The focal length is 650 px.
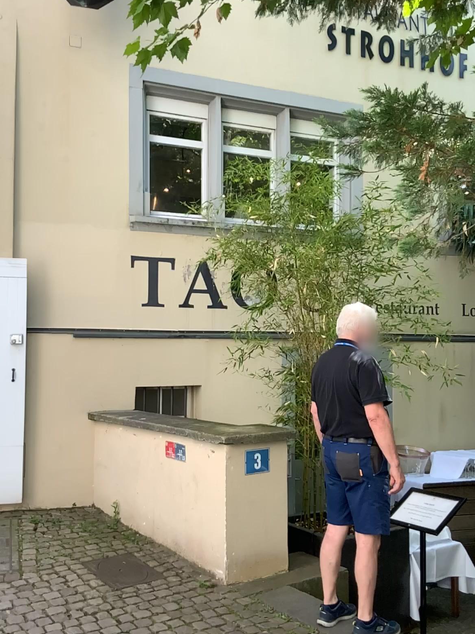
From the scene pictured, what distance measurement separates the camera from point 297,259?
4.93m

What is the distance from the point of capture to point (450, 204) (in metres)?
2.48

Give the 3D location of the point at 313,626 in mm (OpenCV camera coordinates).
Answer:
(409, 1673, 3528)

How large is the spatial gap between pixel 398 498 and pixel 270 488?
1.12m

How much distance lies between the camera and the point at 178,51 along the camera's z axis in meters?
4.48

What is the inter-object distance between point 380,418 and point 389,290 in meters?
1.79

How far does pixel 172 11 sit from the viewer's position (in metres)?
4.40

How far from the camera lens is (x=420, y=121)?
233 cm

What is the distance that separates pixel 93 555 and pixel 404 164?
3494mm

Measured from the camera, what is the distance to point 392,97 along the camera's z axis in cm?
221

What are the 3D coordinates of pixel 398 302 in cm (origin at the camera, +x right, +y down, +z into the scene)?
(123, -11, 502)

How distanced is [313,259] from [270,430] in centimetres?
130

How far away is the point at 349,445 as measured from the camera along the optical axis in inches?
135

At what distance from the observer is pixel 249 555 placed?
4278 mm

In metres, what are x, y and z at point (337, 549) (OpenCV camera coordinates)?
(0.55, 1.28, 3.60)

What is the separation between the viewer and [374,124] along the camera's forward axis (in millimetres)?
2321
